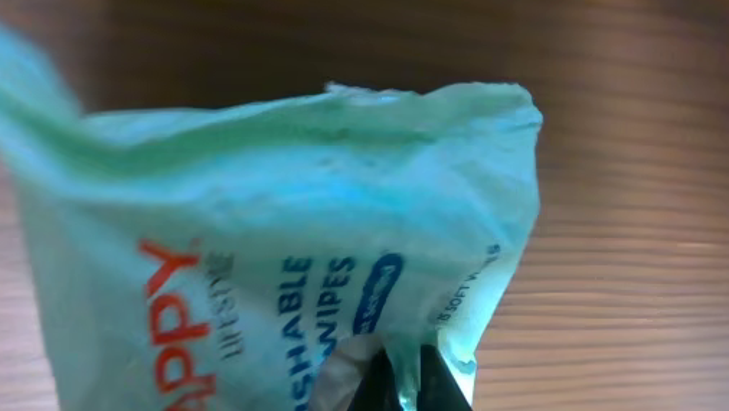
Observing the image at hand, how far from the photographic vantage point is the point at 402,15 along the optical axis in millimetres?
89

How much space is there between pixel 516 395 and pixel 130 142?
112mm

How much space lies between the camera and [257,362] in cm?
9.9

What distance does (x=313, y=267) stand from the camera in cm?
9.6

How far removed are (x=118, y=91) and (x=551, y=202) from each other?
0.092 m

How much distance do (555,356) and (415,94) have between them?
0.082m

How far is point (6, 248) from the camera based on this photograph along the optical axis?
91mm

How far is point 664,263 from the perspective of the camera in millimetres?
121

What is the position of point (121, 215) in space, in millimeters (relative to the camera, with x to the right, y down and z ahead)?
(-44, 2, 88)

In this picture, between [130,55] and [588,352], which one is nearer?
[130,55]

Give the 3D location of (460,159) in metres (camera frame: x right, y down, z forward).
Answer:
(0.020, -0.010, 0.097)

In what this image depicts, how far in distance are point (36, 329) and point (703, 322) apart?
0.556 ft

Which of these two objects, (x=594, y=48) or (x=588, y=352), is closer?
(x=594, y=48)

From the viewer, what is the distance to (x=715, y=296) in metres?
0.129

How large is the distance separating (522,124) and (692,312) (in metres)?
0.086

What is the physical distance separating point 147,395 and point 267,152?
0.057 meters

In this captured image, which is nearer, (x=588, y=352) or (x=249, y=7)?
(x=249, y=7)

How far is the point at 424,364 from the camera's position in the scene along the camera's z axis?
0.083 metres

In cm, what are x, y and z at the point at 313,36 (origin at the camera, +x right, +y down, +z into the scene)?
(-0.9, -3.1, 8.7)

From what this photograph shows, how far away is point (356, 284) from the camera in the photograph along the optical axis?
9.8 cm

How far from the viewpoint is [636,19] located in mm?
98
